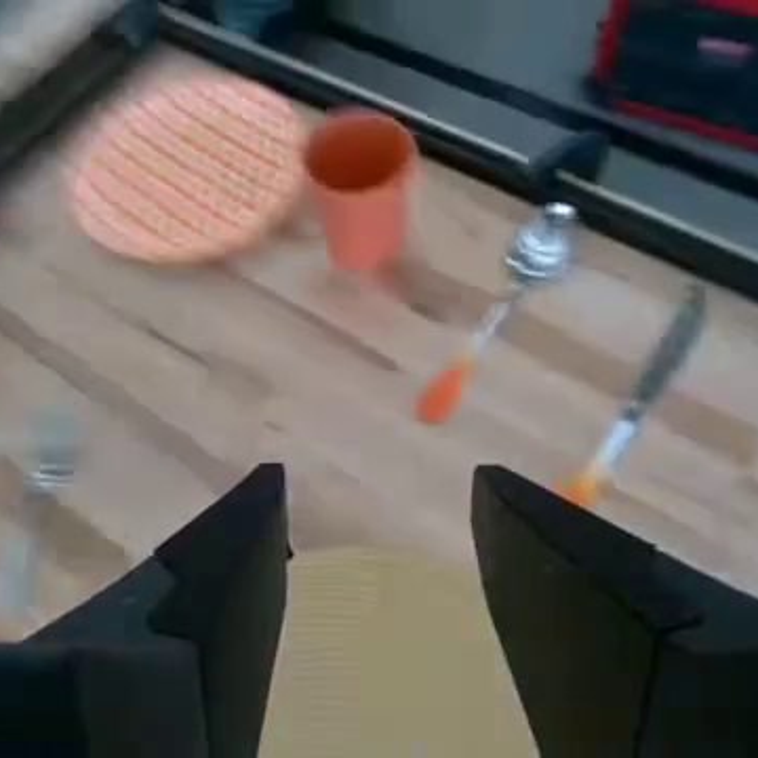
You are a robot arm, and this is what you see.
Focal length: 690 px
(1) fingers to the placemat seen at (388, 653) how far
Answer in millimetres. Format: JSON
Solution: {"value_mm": 343}
